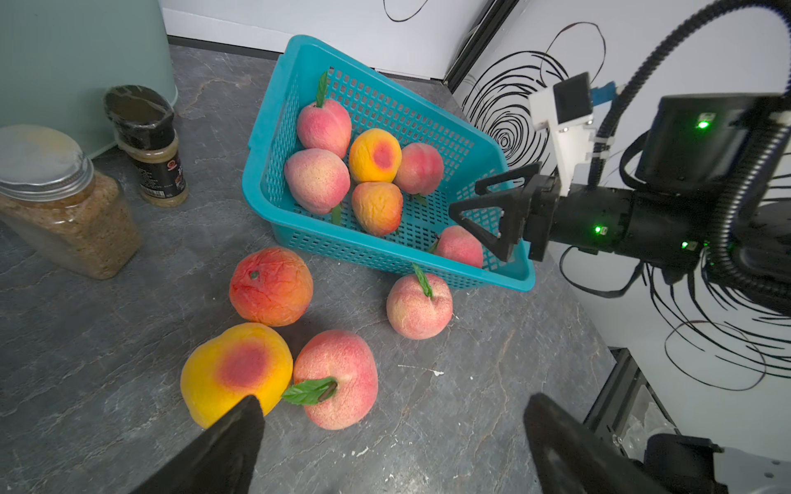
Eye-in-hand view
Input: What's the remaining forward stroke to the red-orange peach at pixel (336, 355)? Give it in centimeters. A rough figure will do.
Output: 11 cm
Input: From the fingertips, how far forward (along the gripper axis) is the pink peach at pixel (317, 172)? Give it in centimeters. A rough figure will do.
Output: 25 cm
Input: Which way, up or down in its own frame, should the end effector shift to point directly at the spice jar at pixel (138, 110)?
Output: up
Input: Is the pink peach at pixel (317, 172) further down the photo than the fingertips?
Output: no
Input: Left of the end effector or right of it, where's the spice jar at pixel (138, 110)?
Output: left
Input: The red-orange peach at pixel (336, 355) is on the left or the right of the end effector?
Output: left
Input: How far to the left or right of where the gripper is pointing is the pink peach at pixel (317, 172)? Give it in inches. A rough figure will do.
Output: left by 3 in
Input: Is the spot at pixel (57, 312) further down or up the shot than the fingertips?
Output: up
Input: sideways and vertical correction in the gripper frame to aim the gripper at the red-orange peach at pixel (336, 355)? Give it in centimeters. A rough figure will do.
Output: left by 5 cm, down by 10 cm
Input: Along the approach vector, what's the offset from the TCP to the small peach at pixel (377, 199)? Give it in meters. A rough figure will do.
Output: 0.27 m
